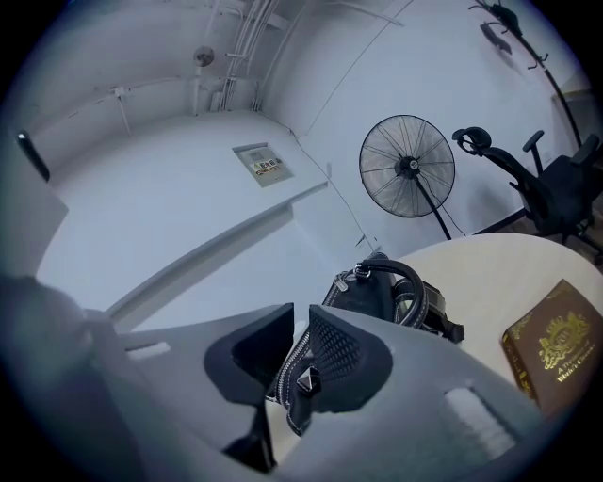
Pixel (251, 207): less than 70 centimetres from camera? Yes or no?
No.
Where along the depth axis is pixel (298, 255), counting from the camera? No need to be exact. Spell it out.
One hundred twenty-one centimetres.
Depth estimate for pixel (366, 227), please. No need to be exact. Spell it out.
One hundred fifty-eight centimetres.
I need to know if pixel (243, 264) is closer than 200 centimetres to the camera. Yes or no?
Yes.
